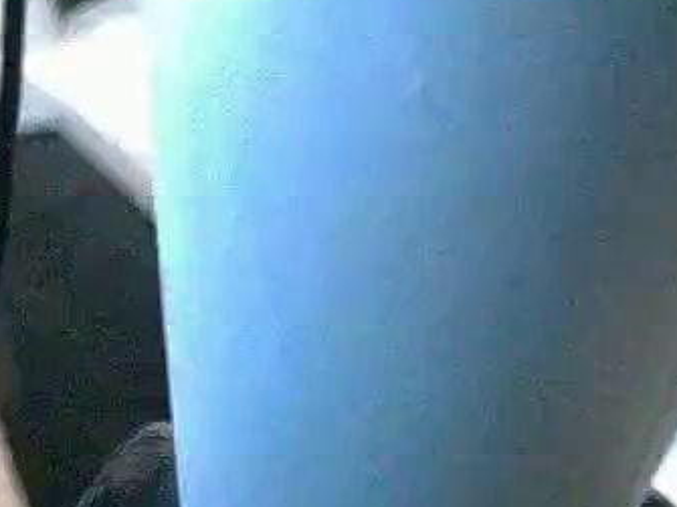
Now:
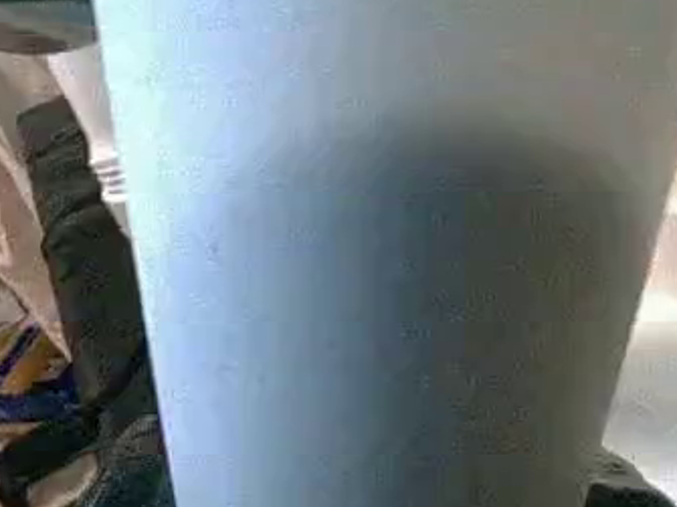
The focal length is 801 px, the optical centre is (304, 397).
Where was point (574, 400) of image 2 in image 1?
on the gripper
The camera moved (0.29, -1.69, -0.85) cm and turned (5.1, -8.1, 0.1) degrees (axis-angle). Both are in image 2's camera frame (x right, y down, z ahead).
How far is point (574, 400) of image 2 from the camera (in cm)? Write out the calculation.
Match in image 1: it moves with the camera, so can't triangulate
Estimated depth ~ 6.4 cm
